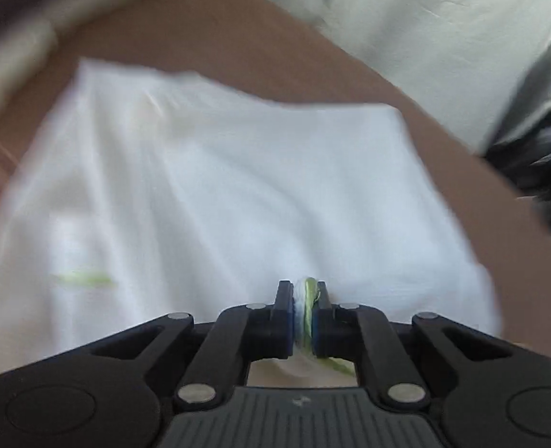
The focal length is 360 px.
Checking: how far is the spot at pixel (545, 370) from my camera right now? In centimetres, please. Leave out the unit. 5.9
camera to the spot at pixel (51, 166) distance pls
In centimetres, please. Leave out the unit. 15.2
Give me the depth of the spot at pixel (128, 163). In centimetres, please. Leave out the unit. 17.8
Of the two, the spot at pixel (199, 26) and the spot at pixel (173, 337), which one is farther back? spot at pixel (199, 26)
From the viewpoint of this shot, is the spot at pixel (456, 120) under 34cm away? No.
